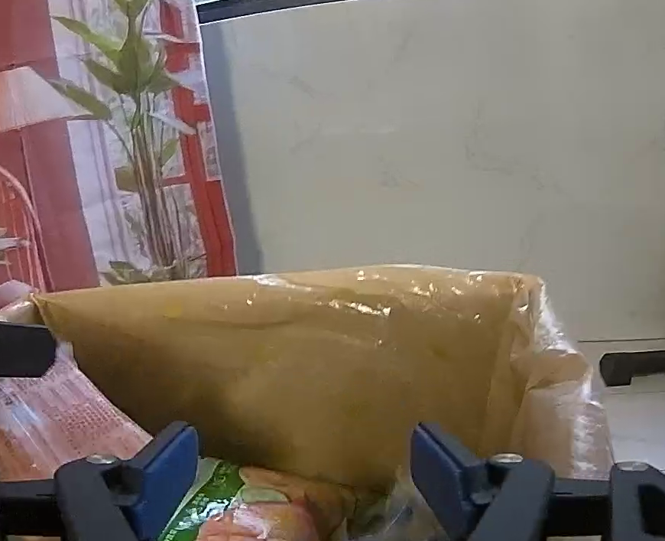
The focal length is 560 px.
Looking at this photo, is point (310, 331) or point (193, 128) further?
point (193, 128)

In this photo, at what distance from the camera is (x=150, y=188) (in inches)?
46.94

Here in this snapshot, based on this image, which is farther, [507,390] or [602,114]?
[602,114]

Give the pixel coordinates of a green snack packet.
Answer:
(244, 526)

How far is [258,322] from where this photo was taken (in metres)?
0.269

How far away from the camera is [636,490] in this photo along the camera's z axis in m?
0.075

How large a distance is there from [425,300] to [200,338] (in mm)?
113

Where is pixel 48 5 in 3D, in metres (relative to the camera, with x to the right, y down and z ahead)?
(-0.547, -0.526, 0.933)

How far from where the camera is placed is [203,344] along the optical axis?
0.278 metres

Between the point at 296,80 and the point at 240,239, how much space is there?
47.0cm

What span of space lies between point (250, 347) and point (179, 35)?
1125mm

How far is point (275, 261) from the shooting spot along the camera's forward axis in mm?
1600

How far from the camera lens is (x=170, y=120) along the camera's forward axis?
1.209 m

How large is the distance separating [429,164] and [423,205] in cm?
11.0

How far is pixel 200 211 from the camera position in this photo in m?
1.305

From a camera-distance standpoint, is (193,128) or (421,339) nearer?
(421,339)

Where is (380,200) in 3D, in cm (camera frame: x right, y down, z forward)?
(12.6, -18.4, 148.7)

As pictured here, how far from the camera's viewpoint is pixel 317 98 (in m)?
1.421
